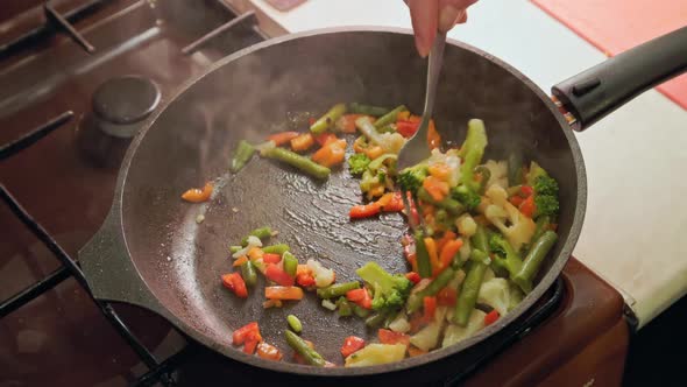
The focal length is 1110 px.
Q1. camera to the chopped green vegetable at pixel 473,152 distance pls
(in millimeters) Return JSON.
A1. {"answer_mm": 723}

Q2. What's the distance to the broccoli floret at pixel 386,287 from the camera position (millimeters)? Return JSON.
A2. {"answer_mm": 683}

Q3. How distant is the chopped green vegetable at pixel 473,152 from the pan rim at pixel 406,361 (millimeters)? Return JSON.
A3. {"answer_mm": 193}

Q4. Depth of the pan rim at pixel 406,361 from the viewer (millimeters)? Return JSON.
A4. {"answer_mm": 576}

Q5. How much deeper does the spot at 361,117 sit in the image than the green bean at pixel 471,288 (millimeters)? Return JSON.
A5. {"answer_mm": 119}

Q6. Find the distance between the cauliflower piece at pixel 508,218 and the broccoli floret at pixel 386,287. (in millimeters) Return JSON.
A6. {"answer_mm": 92}

Q7. What is the distance between the camera and the cauliflower piece at pixel 508,218 (millimeters)? Return JSON.
A7. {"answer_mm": 707}

